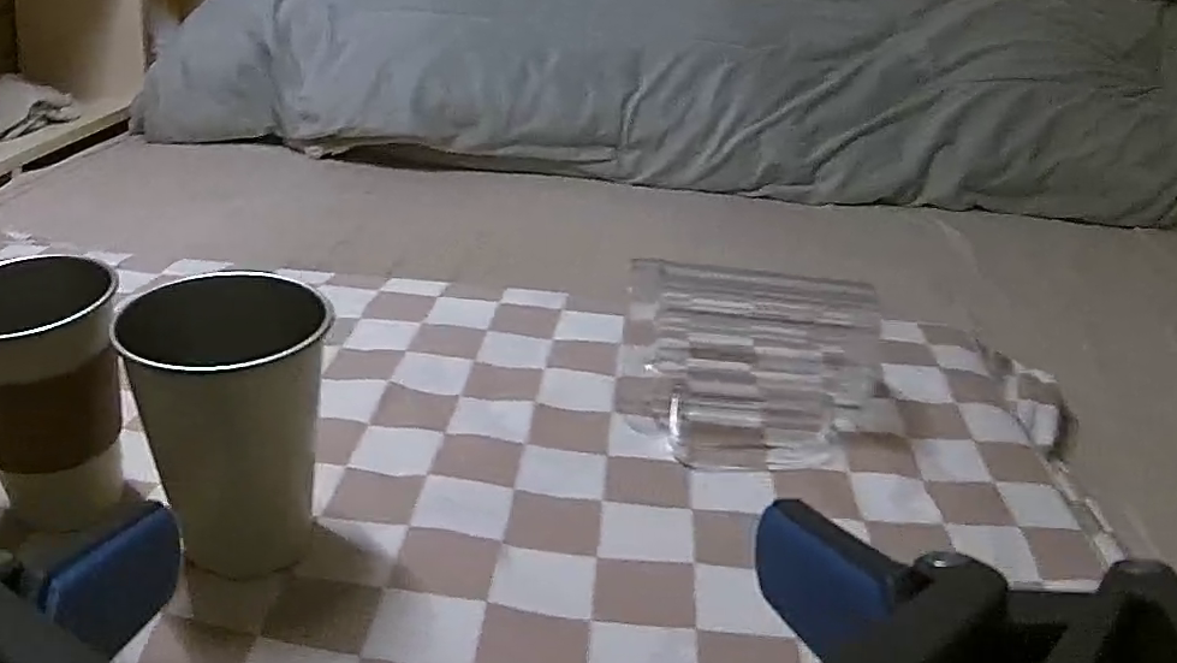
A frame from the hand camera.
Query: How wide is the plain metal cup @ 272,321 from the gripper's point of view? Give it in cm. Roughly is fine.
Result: My estimate is 7 cm.
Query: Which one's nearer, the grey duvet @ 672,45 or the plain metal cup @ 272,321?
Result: The plain metal cup.
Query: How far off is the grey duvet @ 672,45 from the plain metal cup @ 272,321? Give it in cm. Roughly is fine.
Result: Roughly 90 cm.
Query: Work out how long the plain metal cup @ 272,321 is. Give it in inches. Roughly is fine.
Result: That's around 5 in.
